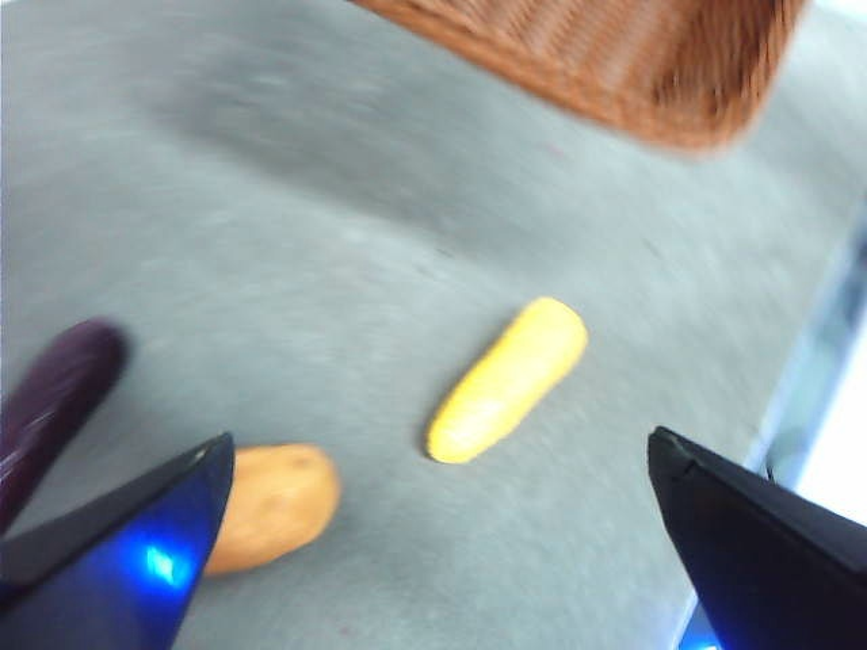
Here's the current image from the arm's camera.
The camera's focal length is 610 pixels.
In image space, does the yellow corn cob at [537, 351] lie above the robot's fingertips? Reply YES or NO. YES
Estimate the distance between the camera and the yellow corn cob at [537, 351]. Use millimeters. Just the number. 383
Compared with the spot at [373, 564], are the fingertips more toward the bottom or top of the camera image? top
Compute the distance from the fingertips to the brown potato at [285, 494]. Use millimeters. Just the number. 198
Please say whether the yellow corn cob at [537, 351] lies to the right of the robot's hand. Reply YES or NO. YES
